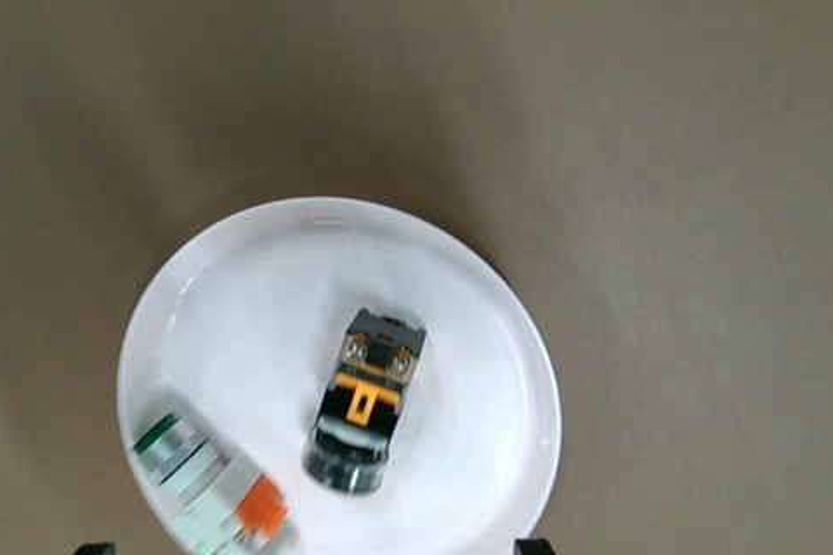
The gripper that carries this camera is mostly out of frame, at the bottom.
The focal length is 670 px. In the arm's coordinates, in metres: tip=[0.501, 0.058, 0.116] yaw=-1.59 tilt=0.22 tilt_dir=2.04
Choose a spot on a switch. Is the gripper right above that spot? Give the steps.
Switch: at (365, 401)
Spot straight below the gripper: (373, 421)
Gap right in the image ≈ -0.003 m
Gap up in the image ≈ 0.007 m
Image right, in the arm's axes = (cos(yaw), sin(yaw)) = (cos(-1.59), sin(-1.59)) = (-0.019, -1.000)
Image up, in the arm's axes = (-sin(yaw), cos(yaw)) = (1.000, -0.019)
Move = gap right × image right + gap up × image up = -0.003 × (-0.019, -1.000) + 0.007 × (1.000, -0.019) = (0.007, 0.003) m
Goal = tip + move = (0.501, 0.058) + (0.007, 0.003) = (0.508, 0.061) m
Distance to move = √(0.007² + 0.003²) = 0.008 m
Lined up (within 0.02 m)? 0.008 < 0.02, so yes
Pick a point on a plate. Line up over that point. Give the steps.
Plate: at (478, 408)
Spot straight below the gripper: (373, 421)
Gap right in the image ≈ 0.037 m
Gap up in the image ≈ -0.004 m
Image right, in the arm's axes = (cos(yaw), sin(yaw)) = (cos(-1.59), sin(-1.59)) = (-0.019, -1.000)
Image up, in the arm's axes = (-sin(yaw), cos(yaw)) = (1.000, -0.019)
Move = gap right × image right + gap up × image up = 0.037 × (-0.019, -1.000) + (-0.004) × (1.000, -0.019) = (-0.005, -0.037) m
Goal = tip + move = (0.501, 0.058) + (-0.005, -0.037) = (0.496, 0.021) m
Distance to move = √((-0.005)² + (-0.037)²) = 0.037 m
Lined up already (within 0.02 m)? 0.037 ≥ 0.02, so no
